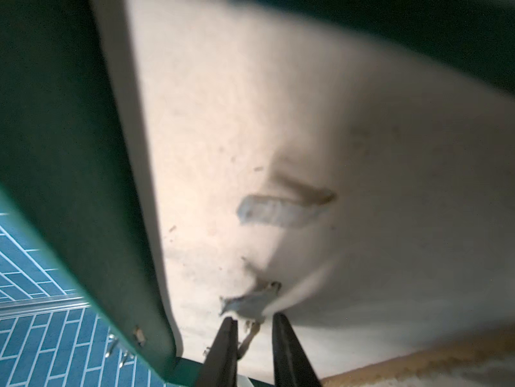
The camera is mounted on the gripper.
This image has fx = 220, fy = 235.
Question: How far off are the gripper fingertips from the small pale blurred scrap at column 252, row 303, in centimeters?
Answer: 1.6 cm

